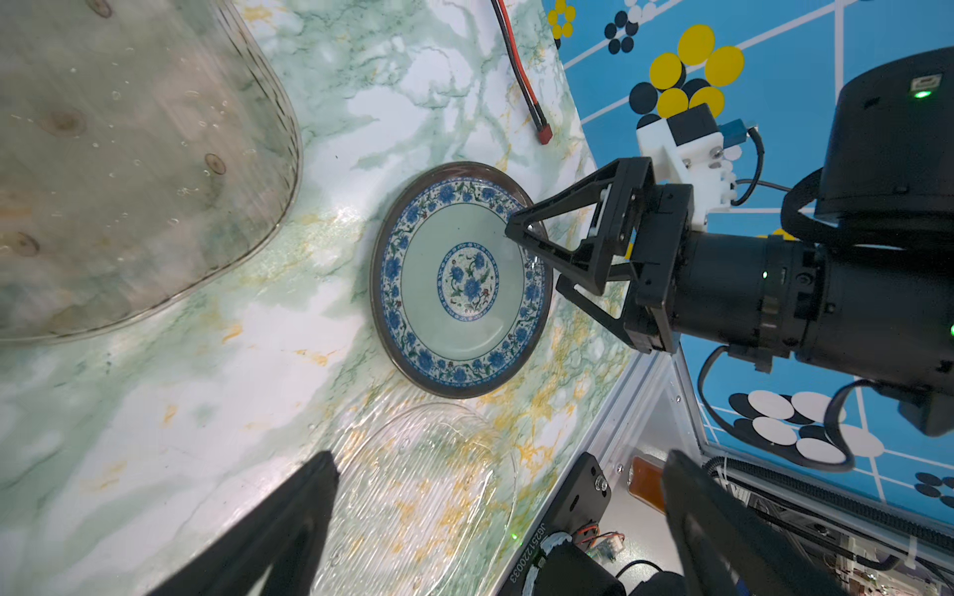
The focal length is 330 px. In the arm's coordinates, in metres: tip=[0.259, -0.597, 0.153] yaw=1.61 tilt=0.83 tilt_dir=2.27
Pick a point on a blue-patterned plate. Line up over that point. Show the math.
Blue-patterned plate: at (460, 279)
Going straight down, the gripper lands at: (345, 370)
Gap right in the image ~ 0.077 m
Gap up in the image ~ 0.049 m
Image right, in the arm's axes = (cos(yaw), sin(yaw)) = (cos(1.61), sin(1.61)) = (-0.039, 0.999)
Image up, in the arm's axes = (-sin(yaw), cos(yaw)) = (-0.999, -0.039)
Move = gap right * image right + gap up * image up = 0.077 * (-0.039, 0.999) + 0.049 * (-0.999, -0.039) = (-0.052, 0.075) m
Goal = tip + move = (0.259, -0.597) + (-0.052, 0.075) = (0.207, -0.522) m
Length of the move = sqrt((-0.052)**2 + 0.075**2) = 0.091 m
Lined up to begin with (within 0.02 m)? 0.091 >= 0.02, so no
